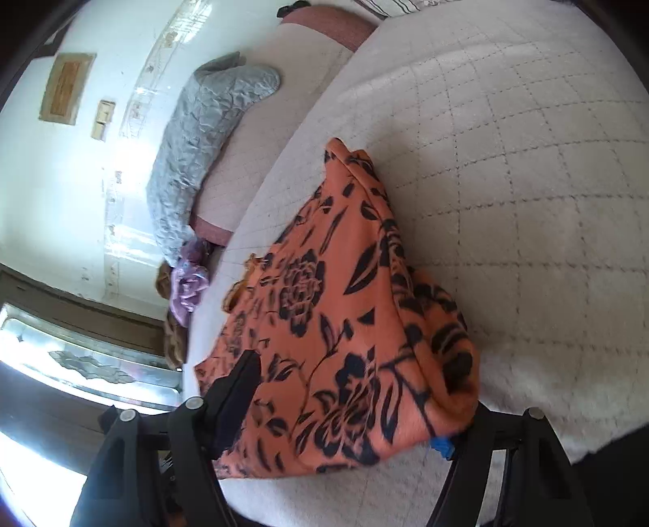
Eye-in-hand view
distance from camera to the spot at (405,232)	164 mm
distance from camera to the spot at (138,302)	1215 mm
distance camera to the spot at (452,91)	148 mm
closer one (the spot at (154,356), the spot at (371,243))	the spot at (371,243)
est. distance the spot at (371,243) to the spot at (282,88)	481 mm
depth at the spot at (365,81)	281 mm
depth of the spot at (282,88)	401 mm
